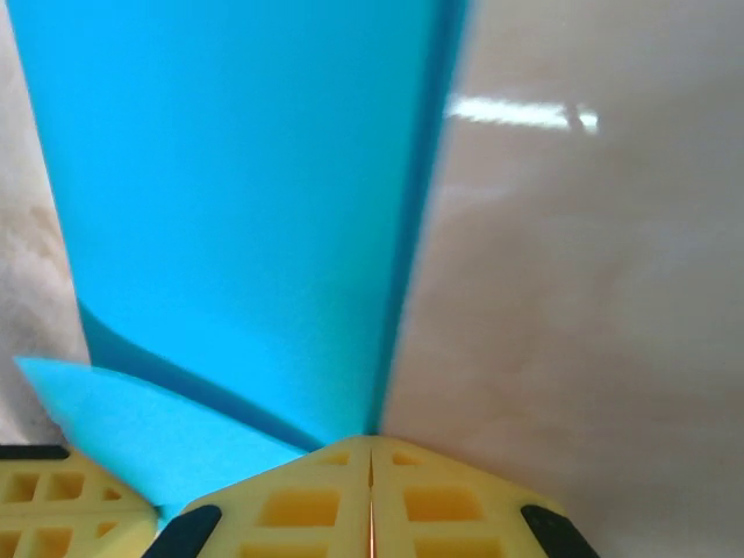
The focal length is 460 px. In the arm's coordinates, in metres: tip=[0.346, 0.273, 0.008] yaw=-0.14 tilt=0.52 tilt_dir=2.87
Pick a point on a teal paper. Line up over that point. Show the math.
Teal paper: pixel (241, 148)
Going straight down, the gripper lands at: (375, 456)
Gap right in the image ≈ -0.025 m
Gap up in the image ≈ 0.060 m
Image right, in the arm's axes = (cos(yaw), sin(yaw)) = (cos(-0.14), sin(-0.14)) = (0.990, -0.140)
Image up, in the arm's axes = (-sin(yaw), cos(yaw)) = (0.140, 0.990)
Move = gap right × image right + gap up × image up = -0.025 × (0.990, -0.140) + 0.060 × (0.140, 0.990) = (-0.016, 0.063) m
Goal = tip + move = (0.346, 0.273) + (-0.016, 0.063) = (0.330, 0.336) m
Length of the move = √((-0.016)² + 0.063²) = 0.065 m
Lined up already (within 0.02 m)? 0.065 ≥ 0.02, so no
